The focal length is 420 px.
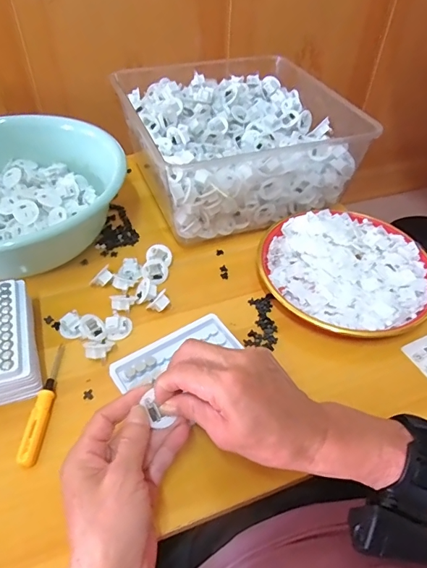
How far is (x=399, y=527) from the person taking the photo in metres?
0.300

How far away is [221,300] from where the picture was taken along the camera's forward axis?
511 millimetres

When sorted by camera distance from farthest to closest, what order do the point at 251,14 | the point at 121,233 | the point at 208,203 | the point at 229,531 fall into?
the point at 251,14
the point at 121,233
the point at 208,203
the point at 229,531

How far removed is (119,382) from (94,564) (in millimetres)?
178

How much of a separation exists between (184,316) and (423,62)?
38.81 inches

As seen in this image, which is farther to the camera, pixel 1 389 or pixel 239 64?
pixel 239 64

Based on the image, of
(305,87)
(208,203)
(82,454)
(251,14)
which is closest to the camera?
(82,454)

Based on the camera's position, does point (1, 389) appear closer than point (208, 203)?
Yes

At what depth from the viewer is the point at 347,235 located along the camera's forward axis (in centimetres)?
54.6

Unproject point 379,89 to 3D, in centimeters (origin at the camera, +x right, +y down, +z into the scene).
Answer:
(44.6, -52.2, 112.5)

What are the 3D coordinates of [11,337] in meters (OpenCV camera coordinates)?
(-0.196, 0.052, 0.406)

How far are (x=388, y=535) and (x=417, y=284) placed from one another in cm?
30.9

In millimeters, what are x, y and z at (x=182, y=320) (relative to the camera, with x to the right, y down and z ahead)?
(-36, 43, 496)

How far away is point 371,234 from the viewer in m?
0.558

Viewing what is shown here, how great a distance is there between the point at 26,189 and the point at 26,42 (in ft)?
1.236

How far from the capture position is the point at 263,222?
585mm

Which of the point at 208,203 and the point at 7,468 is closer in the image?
the point at 7,468

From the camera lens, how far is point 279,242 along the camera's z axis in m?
0.556

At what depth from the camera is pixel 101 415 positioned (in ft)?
1.104

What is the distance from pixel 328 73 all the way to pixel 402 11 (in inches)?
7.57

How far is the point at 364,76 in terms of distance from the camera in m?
1.053

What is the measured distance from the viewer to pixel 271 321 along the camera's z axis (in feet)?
1.610

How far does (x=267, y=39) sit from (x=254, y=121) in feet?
1.281
